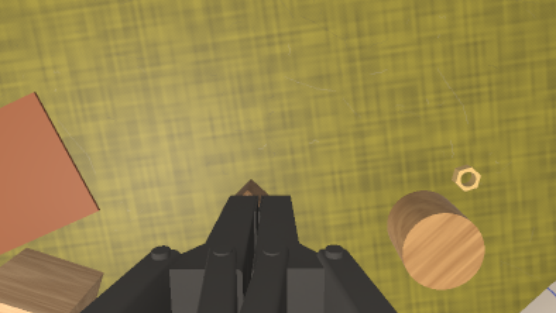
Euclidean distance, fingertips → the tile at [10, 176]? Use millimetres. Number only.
185

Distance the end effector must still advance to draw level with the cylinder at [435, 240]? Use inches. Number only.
2.5

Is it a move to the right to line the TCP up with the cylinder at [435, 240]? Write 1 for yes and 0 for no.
1

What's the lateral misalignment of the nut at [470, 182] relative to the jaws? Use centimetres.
right by 11.7

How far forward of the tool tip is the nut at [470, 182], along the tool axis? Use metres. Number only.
0.096

